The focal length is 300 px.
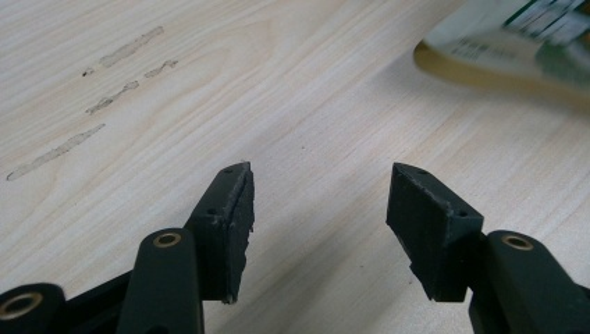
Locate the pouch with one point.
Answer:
(507, 53)

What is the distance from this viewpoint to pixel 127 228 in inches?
5.04

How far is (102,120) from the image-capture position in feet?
0.484

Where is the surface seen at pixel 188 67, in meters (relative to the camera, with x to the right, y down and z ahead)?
(-0.056, -0.053, 0.159)

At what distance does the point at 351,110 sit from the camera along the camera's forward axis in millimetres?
150

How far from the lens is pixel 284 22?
0.560 ft

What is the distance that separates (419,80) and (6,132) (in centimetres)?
20.7

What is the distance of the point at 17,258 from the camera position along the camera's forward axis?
0.124 metres

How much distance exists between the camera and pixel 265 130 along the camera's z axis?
5.74 inches

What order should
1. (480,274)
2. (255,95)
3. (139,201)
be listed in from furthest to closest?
(255,95)
(139,201)
(480,274)

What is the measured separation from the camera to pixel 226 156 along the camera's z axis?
14.1cm

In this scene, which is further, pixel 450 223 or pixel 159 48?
pixel 159 48

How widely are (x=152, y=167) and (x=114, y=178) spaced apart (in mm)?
17

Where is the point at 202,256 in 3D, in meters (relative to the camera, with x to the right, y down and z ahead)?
(-0.022, 0.021, 0.072)

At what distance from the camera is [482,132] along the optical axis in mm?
146

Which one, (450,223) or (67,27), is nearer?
(450,223)

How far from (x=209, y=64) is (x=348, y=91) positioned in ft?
0.245
